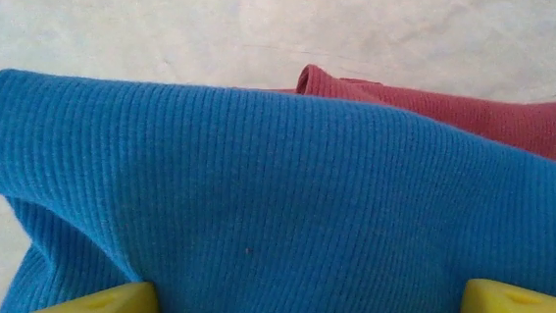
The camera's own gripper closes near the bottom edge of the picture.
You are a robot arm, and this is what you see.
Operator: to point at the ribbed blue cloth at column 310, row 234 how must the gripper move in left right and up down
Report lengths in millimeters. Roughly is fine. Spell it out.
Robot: Left: zero millimetres / up: eighteen millimetres.
